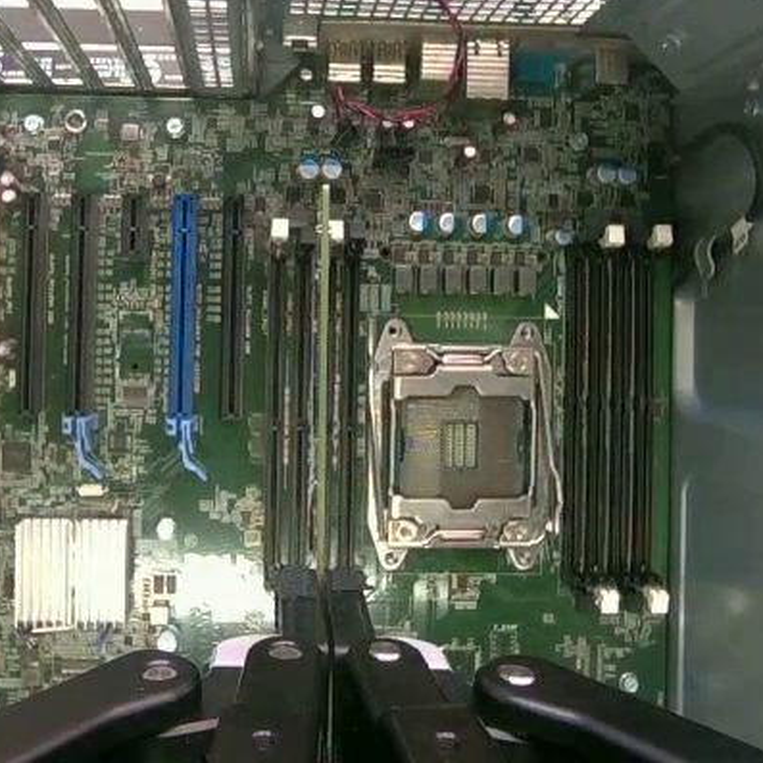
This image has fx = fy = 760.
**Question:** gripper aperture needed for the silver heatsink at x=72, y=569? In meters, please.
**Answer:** Close to 0.046 meters.

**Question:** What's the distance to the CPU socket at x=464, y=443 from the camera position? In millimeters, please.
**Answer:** It's roughly 312 millimeters from the lens.

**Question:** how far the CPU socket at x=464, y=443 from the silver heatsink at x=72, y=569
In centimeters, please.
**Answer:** 16.6 centimeters

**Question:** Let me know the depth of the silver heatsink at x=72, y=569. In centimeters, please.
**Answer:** About 30.0 centimeters.

